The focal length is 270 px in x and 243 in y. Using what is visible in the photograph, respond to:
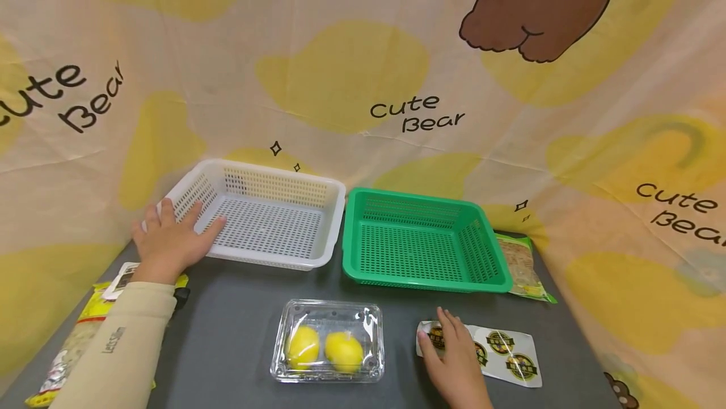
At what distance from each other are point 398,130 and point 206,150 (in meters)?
0.45

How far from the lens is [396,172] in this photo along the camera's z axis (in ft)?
2.11

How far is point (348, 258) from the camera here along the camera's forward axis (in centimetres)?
51.2

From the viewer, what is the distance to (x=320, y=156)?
2.060 feet

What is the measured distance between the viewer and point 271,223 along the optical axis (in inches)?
26.20

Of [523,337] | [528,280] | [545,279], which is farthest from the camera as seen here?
[545,279]

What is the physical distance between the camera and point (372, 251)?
0.66 m

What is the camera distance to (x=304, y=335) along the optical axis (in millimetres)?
451

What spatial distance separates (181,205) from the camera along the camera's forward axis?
56.5cm

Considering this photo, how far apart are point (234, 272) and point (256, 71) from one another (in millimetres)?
442

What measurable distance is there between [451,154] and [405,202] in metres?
0.18

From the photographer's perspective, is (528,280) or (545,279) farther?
(545,279)

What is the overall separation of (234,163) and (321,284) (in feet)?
1.27

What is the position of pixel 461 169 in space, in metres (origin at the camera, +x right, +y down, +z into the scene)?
(0.226, -0.090, 0.640)

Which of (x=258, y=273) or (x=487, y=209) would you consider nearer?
(x=258, y=273)

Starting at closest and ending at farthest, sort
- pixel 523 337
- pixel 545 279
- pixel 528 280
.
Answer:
pixel 523 337 → pixel 528 280 → pixel 545 279

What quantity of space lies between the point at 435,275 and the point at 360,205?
26.5 centimetres

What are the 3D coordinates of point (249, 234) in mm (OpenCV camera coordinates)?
(-276, 80, 631)

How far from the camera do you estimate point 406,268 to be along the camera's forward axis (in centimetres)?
64.5

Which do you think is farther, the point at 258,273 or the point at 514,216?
the point at 514,216

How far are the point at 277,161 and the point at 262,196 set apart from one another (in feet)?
0.42

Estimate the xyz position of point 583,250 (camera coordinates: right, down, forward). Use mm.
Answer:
(560, 133, 693)

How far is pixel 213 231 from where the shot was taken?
1.594ft
